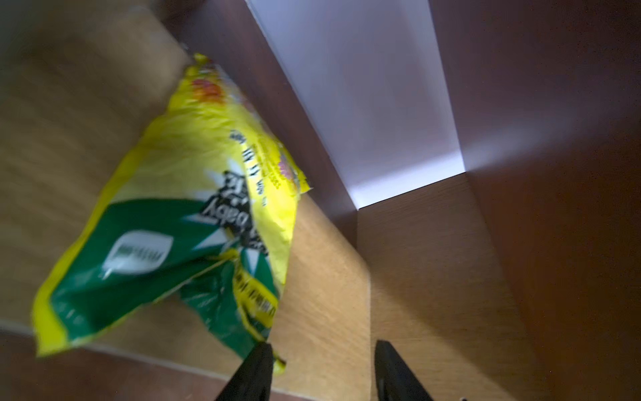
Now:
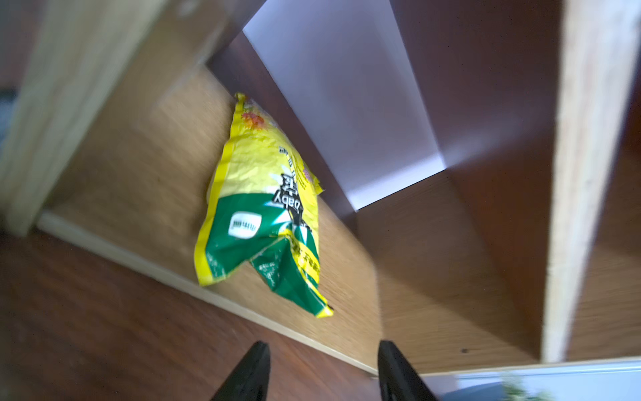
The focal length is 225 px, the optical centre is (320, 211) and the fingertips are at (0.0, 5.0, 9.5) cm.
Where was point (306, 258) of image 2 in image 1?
[252, 294]
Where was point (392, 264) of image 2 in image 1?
[390, 278]
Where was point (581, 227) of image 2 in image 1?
out of view
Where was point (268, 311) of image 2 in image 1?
[200, 359]
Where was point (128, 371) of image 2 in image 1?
out of view
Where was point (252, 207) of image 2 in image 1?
[160, 223]
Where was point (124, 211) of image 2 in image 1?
out of view
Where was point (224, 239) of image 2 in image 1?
[93, 277]
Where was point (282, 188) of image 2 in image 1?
[221, 194]
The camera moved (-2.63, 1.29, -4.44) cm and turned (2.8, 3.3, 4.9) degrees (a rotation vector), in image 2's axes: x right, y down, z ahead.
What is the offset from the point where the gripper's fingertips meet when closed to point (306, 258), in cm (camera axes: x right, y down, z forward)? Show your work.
Same point in image 1: (252, 294)
Lens distortion: small
Without the rotation = (252, 294) rotated by (-2.8, -3.3, -4.9) degrees = (244, 315)
Parallax in x = 244 - 306 = -62 px
Pixels from centre = 244 - 320 = -76 px
Depth = (focal length × move right - pixels from centre × move ahead) / parallax = (225 × (-2.63) - (-76) × (-4.44)) / (-62) = (-591.75 - 337.44) / (-62) = -929.19 / (-62) = 15.0 cm
Right of the camera ≈ -0.9 cm
Down from the camera ≈ 2.9 cm
From the fingertips = (right, down, depth) - fingertips = (-0.9, 2.9, 15.0) - (0.0, 5.0, 9.5) = (-0.9, -2.1, 5.5) cm
If I closed now, would that point be between the fingertips? no
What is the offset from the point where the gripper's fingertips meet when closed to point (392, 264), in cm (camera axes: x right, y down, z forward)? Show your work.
Same point in image 1: (390, 278)
Lens distortion: small
Without the rotation = (390, 278) rotated by (-2.8, -3.3, -4.9) degrees = (383, 283)
Parallax in y = 283 - 264 = 19 px
Pixels from centre = 283 - 211 = 72 px
Depth = (focal length × move down - pixels from centre × move ahead) / parallax = (225 × 1.29 - 72 × (-4.44)) / 19 = (290.25 - (-319.68)) / 19 = 609.93 / 19 = 32.1 cm
Right of the camera ≈ 10.3 cm
Down from the camera ≈ 7.0 cm
From the fingertips = (right, down, depth) - fingertips = (10.3, 7.0, 32.1) - (0.0, 5.0, 9.5) = (10.3, 2.0, 22.6) cm
If I closed now, would that point be between the fingertips? no
